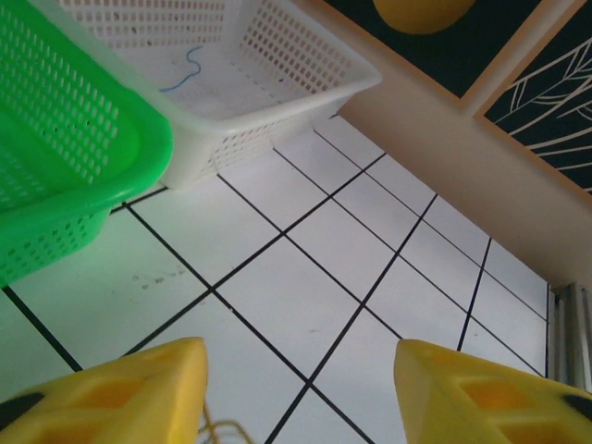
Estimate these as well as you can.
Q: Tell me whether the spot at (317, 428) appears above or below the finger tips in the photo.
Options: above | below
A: below
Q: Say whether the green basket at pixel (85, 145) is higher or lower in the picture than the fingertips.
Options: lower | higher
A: higher
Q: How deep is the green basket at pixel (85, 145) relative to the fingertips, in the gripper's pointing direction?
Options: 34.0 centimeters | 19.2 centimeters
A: 19.2 centimeters
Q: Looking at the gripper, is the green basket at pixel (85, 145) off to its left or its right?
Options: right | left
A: left
